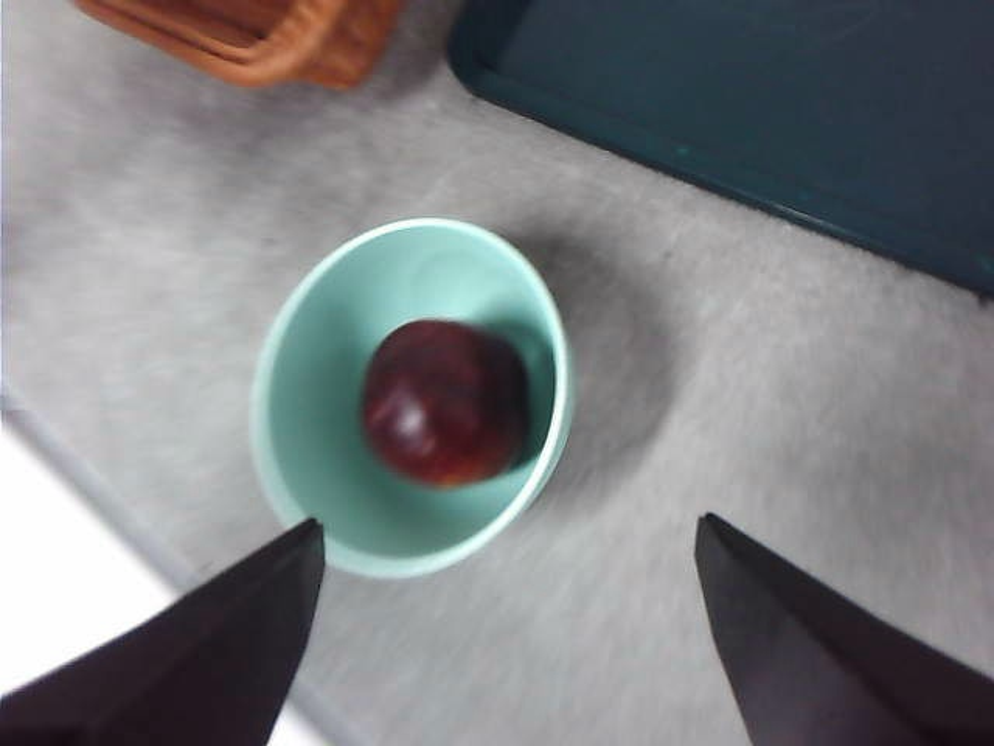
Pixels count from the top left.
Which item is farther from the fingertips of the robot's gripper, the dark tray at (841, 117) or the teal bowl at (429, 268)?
dark tray
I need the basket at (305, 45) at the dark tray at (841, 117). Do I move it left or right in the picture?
right
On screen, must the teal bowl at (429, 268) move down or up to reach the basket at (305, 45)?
up
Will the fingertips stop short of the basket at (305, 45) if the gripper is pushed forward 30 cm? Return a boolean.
false
